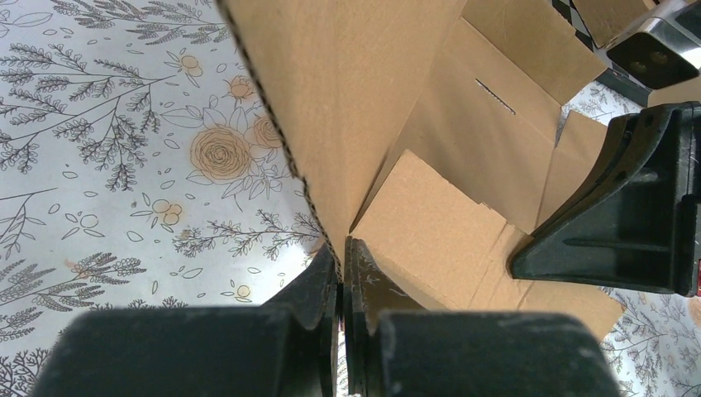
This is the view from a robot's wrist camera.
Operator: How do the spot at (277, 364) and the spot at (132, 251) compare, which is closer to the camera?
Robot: Pretty sure it's the spot at (277, 364).
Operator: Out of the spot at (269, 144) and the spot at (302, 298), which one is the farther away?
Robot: The more distant is the spot at (269, 144).
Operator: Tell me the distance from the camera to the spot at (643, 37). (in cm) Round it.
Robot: About 20 cm.
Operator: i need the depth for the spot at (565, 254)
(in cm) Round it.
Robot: That's 21 cm.
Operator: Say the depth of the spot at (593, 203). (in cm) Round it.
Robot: The spot at (593, 203) sits about 20 cm away.
